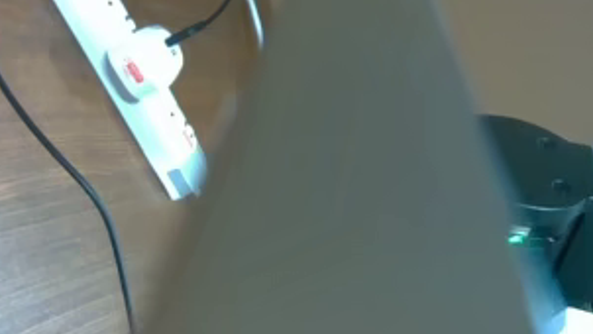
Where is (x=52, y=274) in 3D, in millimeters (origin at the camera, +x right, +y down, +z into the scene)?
(-163, 73, 445)

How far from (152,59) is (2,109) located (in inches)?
4.94

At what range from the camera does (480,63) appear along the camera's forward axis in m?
0.907

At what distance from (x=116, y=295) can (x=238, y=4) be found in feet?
1.627

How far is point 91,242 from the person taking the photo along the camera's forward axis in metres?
0.489

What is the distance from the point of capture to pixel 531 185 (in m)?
0.209

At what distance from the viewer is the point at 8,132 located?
0.452 metres

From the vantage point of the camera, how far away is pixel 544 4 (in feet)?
2.829

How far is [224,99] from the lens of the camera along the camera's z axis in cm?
75.4

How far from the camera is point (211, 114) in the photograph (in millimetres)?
713

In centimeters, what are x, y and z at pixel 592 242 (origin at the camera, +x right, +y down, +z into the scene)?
(10.5, 2.7, 21.4)

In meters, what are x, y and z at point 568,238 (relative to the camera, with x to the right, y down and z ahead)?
(0.096, 0.025, 0.214)

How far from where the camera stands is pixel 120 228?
52.3cm

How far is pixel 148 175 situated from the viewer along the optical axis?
57.7cm
